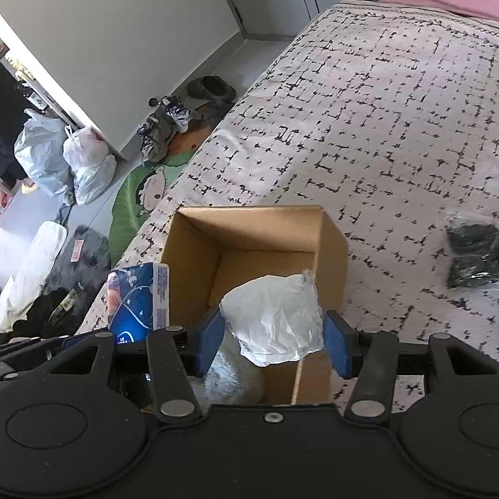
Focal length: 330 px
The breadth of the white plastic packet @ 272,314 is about 4.0 cm.
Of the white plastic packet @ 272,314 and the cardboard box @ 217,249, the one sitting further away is the cardboard box.
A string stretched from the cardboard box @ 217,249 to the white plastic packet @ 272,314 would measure 25.0 cm.
